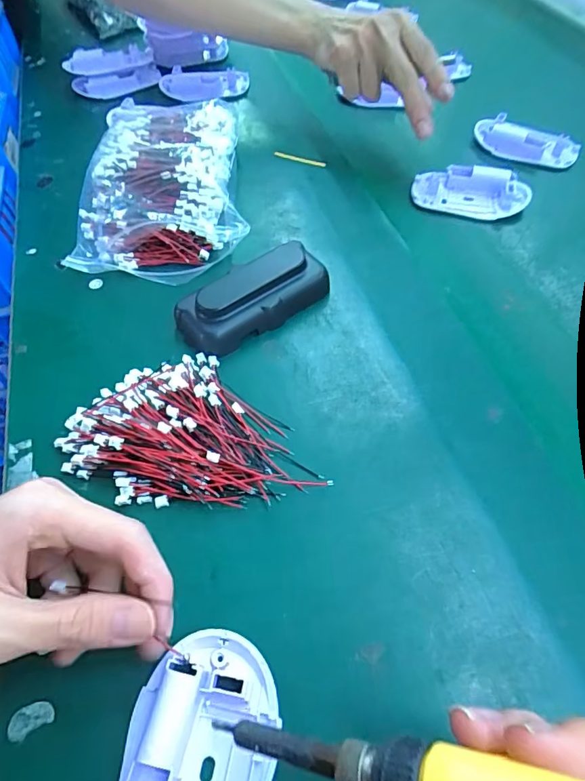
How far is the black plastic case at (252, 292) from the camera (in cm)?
32.0
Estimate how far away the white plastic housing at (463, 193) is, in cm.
40.0
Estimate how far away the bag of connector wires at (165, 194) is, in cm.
39.4
